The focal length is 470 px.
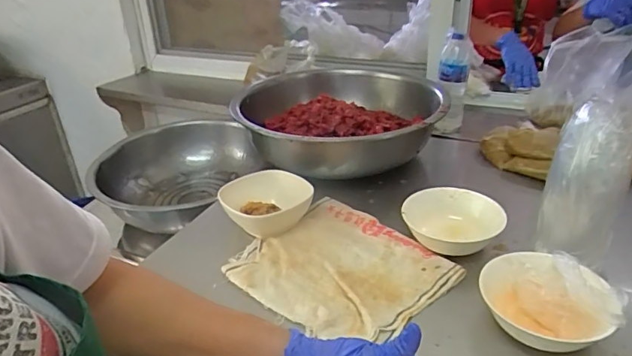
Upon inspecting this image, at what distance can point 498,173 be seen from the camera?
87.6 cm

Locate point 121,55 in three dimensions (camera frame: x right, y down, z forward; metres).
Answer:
(-0.626, -0.394, 1.531)

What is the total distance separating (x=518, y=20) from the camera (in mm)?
1331

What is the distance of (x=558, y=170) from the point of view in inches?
22.31

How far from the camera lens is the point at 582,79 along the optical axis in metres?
0.998

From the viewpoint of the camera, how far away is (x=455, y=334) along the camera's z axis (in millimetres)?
535

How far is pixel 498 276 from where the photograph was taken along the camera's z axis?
1.884ft

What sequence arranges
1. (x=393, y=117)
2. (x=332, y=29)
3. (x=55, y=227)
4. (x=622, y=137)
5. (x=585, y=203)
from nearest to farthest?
(x=55, y=227)
(x=622, y=137)
(x=585, y=203)
(x=393, y=117)
(x=332, y=29)

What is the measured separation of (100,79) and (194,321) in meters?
1.440

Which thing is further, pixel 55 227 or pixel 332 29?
pixel 332 29

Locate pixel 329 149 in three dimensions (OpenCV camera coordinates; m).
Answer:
(0.023, -0.047, 0.776)

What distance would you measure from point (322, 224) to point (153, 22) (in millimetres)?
1076

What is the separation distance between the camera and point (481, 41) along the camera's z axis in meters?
1.350

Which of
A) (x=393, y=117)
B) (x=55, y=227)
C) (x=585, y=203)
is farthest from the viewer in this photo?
(x=393, y=117)

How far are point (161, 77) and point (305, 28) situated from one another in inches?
19.60

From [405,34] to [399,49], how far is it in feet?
0.264

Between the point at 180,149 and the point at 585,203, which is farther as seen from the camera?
the point at 180,149

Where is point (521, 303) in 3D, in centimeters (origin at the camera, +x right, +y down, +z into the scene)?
(23.8, 14.5, 54.5)

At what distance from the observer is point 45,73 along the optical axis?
1676mm

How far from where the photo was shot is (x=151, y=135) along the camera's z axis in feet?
3.856

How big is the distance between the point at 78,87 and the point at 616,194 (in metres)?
1.662

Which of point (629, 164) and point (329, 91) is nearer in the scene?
point (629, 164)

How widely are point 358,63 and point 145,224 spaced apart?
72.3 cm
